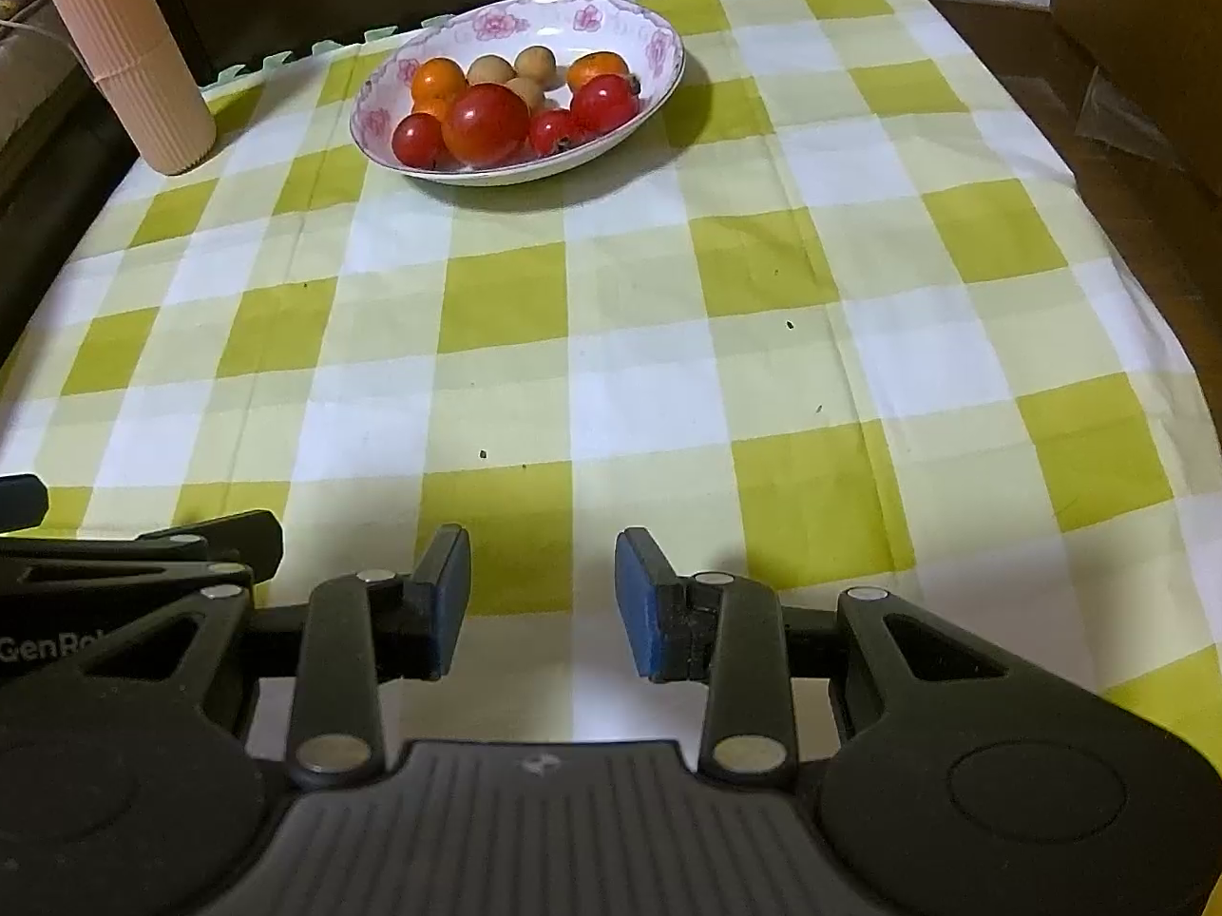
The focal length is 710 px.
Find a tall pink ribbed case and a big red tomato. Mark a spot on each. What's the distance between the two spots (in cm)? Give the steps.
Tall pink ribbed case: at (131, 47), depth ~ 34.3 cm
Big red tomato: at (485, 124), depth ~ 31.8 cm
Difference in the image plane ~ 23.6 cm
Depth difference = 34.3 - 31.8 = 2.5 cm
Total distance = sqrt(difference in the image plane**2 + depth difference**2) = sqrt(23.6**2 + 2.5**2) = 23.7 cm
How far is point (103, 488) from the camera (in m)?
0.28
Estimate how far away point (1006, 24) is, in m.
0.73
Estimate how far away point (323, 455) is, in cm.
27.0
